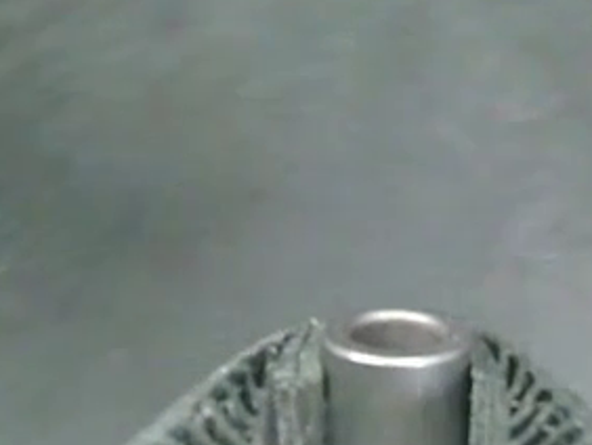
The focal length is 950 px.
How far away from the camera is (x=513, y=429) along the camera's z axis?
106mm

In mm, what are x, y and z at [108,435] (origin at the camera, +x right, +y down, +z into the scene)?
(-41, 47, 220)

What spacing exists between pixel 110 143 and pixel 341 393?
0.376ft

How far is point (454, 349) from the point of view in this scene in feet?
0.387

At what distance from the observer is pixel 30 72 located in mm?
218

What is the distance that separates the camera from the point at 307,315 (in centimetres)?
21.2

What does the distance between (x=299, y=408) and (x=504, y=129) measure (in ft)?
0.341

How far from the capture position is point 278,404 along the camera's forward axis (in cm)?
11.7

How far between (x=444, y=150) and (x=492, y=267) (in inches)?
1.09

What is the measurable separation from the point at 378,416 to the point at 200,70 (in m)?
0.115

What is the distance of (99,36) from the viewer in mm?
215

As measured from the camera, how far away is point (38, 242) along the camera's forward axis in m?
0.220

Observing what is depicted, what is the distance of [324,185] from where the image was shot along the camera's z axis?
0.686 feet

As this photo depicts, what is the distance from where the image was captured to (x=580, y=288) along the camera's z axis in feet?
0.661

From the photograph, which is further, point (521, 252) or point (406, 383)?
point (521, 252)

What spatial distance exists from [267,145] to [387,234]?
0.033 metres

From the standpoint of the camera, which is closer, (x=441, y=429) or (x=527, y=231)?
(x=441, y=429)

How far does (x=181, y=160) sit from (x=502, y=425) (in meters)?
0.123

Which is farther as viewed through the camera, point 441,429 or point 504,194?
point 504,194

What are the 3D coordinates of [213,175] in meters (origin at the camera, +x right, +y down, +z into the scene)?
(-0.018, -0.010, 0.213)

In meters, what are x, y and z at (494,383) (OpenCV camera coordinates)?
(0.024, 0.020, 0.116)
